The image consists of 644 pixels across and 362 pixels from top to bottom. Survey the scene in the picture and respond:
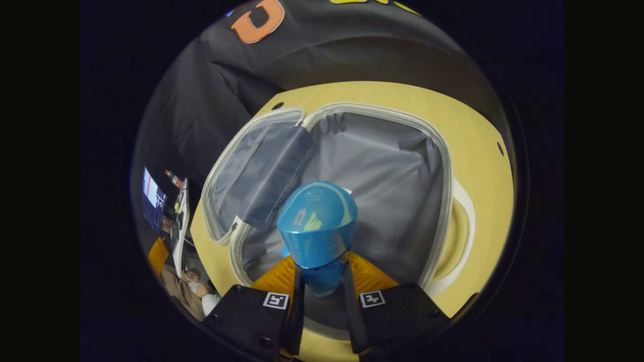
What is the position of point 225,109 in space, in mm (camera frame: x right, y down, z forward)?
(-377, -391, 497)

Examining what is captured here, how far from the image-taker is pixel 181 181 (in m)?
0.81

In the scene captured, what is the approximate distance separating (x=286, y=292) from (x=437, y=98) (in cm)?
55.8

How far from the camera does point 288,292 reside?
0.08 metres

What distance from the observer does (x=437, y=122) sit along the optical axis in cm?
27.3

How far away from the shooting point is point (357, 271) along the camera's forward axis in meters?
0.10

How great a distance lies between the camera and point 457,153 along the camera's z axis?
23.3cm

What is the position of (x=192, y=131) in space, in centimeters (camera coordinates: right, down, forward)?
(-60.5, -34.5, 55.5)

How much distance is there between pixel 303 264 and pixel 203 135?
2.718ft

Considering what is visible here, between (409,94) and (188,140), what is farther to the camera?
(188,140)

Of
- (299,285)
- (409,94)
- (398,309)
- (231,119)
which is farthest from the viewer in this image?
(231,119)

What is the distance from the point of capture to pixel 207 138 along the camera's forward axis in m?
0.62

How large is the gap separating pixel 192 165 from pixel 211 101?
52.2 centimetres

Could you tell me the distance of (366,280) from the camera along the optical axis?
8.8cm

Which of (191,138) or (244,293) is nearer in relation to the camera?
(244,293)

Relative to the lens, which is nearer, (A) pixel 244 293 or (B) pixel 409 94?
(A) pixel 244 293

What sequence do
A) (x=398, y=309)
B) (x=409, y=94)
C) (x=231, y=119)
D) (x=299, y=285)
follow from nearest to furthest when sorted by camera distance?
(x=398, y=309) < (x=299, y=285) < (x=409, y=94) < (x=231, y=119)

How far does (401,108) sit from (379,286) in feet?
1.41

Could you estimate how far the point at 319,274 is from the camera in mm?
101

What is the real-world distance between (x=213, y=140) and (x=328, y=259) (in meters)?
0.83

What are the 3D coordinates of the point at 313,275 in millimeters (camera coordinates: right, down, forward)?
(-4, 62, 101)

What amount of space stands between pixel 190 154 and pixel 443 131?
3.568 feet

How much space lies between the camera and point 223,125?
57.2 cm
